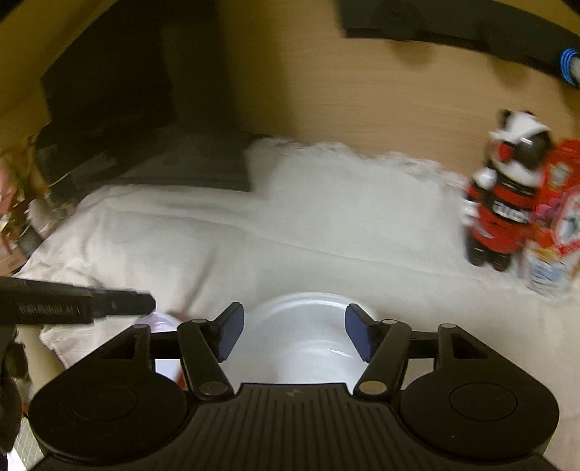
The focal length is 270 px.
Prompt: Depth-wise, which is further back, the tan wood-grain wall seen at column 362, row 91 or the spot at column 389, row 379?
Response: The tan wood-grain wall seen at column 362, row 91.

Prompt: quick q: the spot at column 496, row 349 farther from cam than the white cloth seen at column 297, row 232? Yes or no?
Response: No.

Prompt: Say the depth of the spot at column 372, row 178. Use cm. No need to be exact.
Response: 43 cm.

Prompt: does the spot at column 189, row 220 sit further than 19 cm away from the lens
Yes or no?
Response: Yes.

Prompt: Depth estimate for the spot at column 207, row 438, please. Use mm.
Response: 37 mm.

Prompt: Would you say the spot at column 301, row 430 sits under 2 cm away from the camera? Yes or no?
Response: No.

